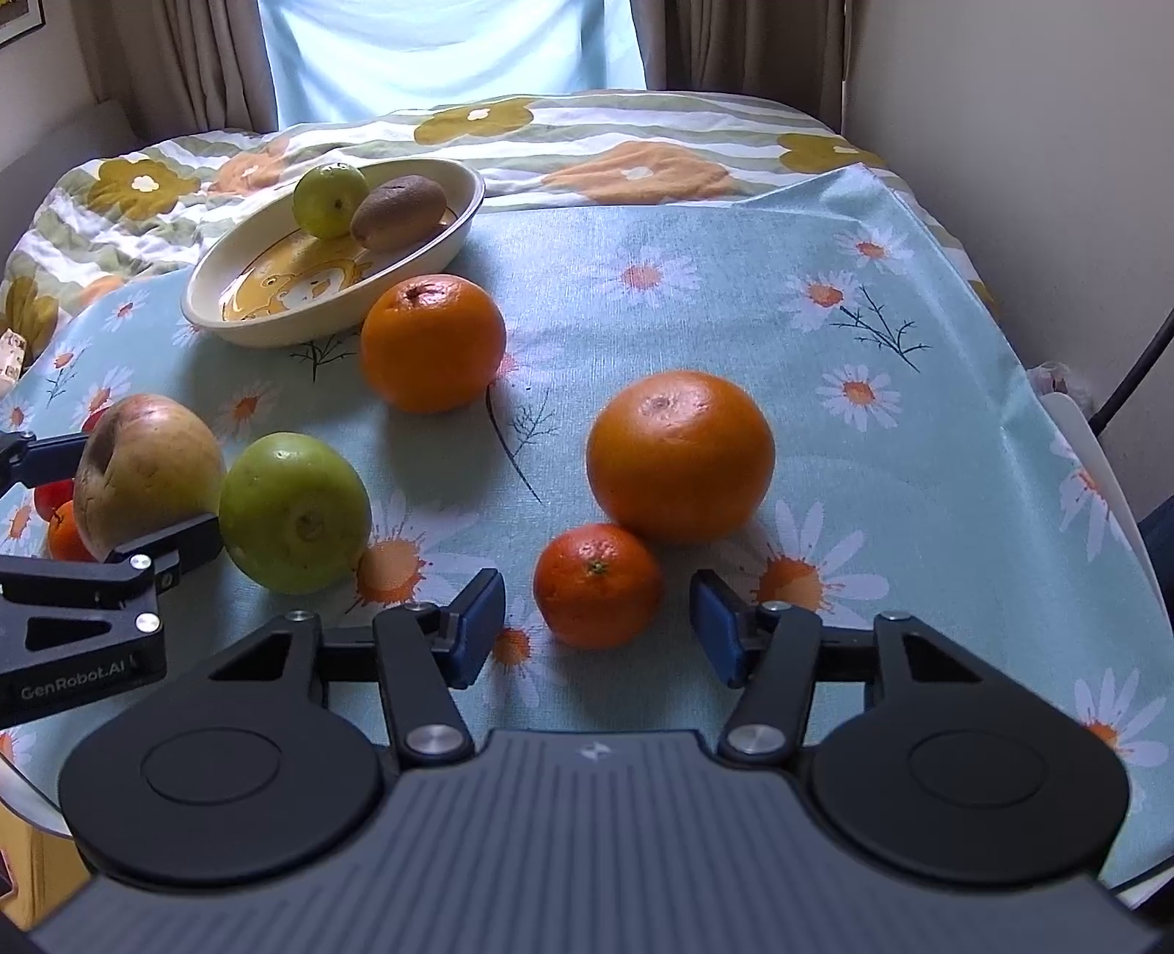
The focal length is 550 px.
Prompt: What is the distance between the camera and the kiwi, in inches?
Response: about 11.2 inches

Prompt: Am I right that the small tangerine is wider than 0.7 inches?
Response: yes

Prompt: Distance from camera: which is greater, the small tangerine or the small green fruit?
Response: the small green fruit

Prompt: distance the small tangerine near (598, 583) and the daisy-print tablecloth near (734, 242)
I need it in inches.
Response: about 9.4 inches

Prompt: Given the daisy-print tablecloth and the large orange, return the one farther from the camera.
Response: the daisy-print tablecloth

